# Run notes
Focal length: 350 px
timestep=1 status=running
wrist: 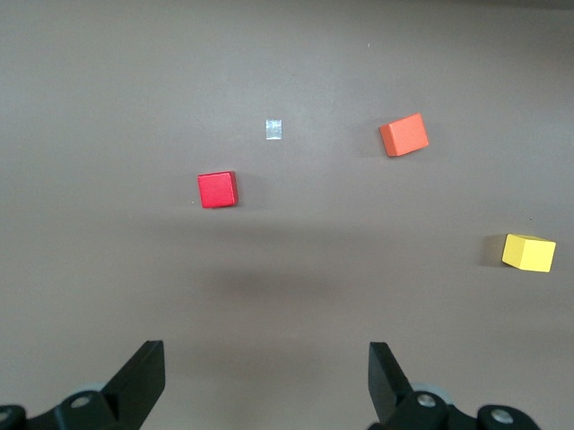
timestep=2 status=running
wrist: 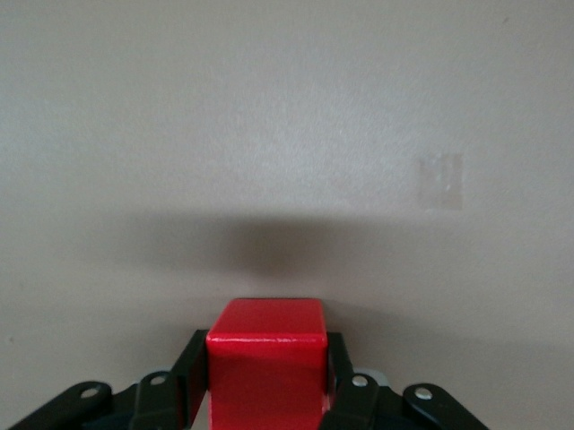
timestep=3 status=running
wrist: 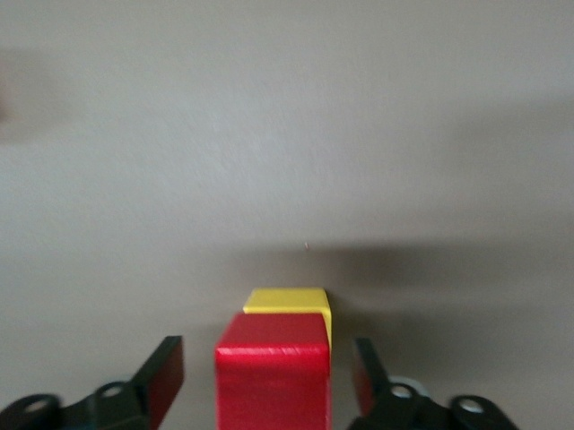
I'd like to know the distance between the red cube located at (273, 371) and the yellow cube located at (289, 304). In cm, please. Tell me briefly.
Straight line: 6.2 cm.
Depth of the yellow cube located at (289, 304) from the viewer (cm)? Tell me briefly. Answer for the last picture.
21.0 cm or so.
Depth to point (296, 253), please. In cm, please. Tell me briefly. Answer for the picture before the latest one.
About 18.1 cm from the camera.
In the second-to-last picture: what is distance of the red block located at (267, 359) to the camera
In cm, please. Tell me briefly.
14.0 cm or so.
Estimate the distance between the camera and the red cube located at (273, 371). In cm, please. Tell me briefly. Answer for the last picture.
That's 15.0 cm.
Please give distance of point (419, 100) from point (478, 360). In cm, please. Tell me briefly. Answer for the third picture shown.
Somewhere around 18.8 cm.
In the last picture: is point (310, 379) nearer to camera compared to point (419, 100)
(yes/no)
Yes
